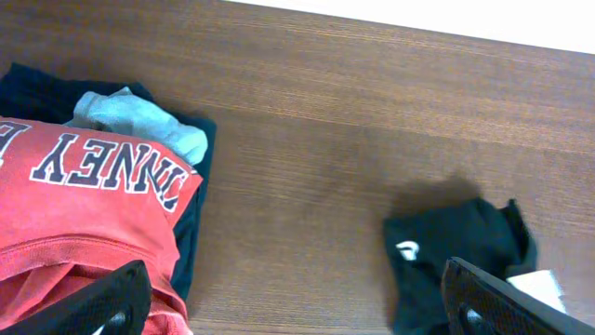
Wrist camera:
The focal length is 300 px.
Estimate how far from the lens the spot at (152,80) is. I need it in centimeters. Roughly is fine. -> 37 centimeters.
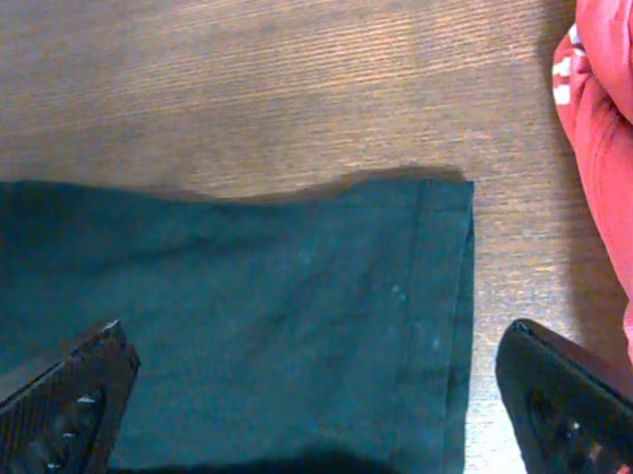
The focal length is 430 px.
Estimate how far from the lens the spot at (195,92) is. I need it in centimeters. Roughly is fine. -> 24 centimeters.
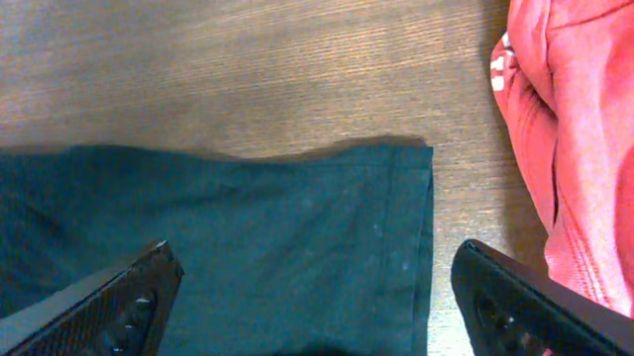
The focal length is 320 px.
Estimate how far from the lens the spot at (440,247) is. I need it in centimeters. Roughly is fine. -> 21 centimeters.
